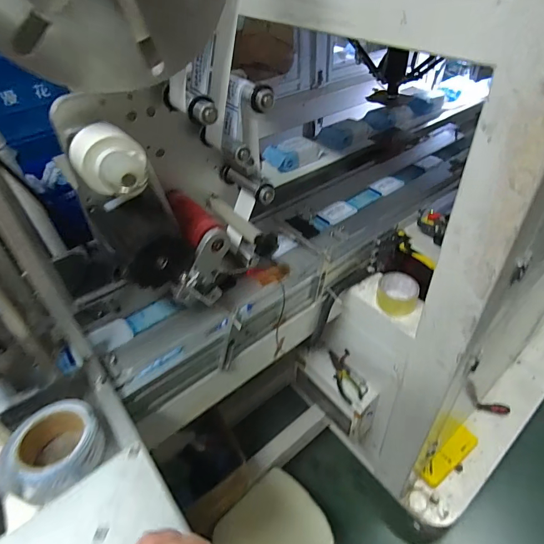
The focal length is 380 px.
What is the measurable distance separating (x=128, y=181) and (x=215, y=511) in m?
0.895

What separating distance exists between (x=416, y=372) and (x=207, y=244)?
1.793 ft

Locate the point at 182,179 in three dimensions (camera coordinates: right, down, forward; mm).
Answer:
(-162, -171, 701)

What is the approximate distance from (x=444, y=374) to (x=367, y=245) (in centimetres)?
31.3

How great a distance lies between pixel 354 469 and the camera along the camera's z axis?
1373 mm

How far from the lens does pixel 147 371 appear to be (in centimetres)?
65.1

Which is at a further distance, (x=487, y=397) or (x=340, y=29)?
(x=487, y=397)

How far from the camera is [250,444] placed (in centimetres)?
134.3

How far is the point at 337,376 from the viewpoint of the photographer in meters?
1.010

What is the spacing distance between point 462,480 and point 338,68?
1.642m

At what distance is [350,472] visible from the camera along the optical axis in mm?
1371

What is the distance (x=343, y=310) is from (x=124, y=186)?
24.00 inches

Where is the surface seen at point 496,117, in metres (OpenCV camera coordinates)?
(0.284, -0.195, 0.455)

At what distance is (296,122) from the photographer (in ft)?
5.102

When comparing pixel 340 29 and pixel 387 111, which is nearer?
pixel 340 29

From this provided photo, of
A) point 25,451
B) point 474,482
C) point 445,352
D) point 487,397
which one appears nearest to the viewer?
point 25,451

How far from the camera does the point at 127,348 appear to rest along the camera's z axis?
68.5 centimetres

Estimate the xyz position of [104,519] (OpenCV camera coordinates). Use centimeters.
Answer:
(-18.4, 27.1, 45.8)

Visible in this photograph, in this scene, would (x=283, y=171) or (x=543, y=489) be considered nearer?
(x=283, y=171)

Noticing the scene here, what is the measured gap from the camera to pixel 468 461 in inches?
48.41

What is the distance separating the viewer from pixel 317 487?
136.7 cm

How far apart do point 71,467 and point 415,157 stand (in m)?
1.097

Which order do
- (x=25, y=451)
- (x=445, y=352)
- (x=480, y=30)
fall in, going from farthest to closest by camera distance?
(x=445, y=352) > (x=25, y=451) > (x=480, y=30)
